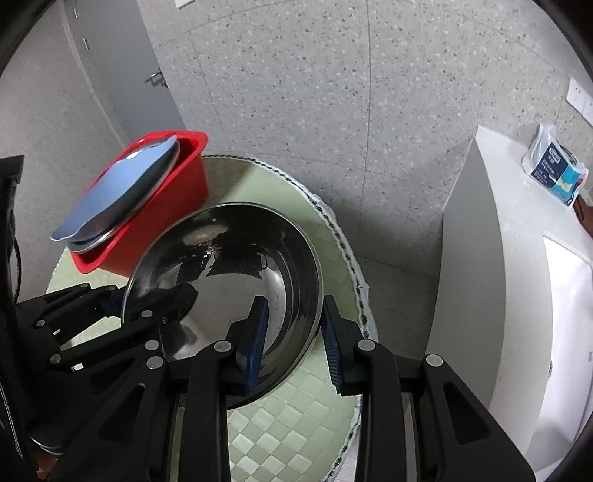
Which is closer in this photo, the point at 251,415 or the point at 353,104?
the point at 251,415

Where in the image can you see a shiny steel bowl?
[230,260]

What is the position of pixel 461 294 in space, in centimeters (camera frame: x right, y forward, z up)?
(37.6, 39.9, -11.2)

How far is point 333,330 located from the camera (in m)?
0.09

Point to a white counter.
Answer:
[500,260]

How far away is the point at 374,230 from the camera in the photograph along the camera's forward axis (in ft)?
3.29

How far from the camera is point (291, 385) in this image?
156 mm

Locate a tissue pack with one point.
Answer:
(556, 171)

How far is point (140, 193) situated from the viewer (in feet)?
0.60

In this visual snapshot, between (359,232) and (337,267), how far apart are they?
909 mm

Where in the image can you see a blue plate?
(122, 185)

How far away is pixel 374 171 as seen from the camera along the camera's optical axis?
0.75 meters

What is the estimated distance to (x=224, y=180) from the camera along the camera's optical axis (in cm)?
30.2

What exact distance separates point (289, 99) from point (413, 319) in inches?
42.85

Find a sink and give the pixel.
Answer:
(567, 297)

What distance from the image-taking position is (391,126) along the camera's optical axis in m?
0.58

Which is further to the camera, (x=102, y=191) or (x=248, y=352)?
(x=102, y=191)

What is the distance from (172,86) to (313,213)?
971 mm

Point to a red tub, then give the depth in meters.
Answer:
(178, 185), 0.221 meters

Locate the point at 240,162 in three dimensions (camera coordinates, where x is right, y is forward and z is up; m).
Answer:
(-0.077, 0.318, 0.120)

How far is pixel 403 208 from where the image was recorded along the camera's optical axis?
2.691 ft

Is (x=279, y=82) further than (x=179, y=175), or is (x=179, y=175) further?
(x=279, y=82)

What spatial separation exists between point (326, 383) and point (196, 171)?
252 millimetres
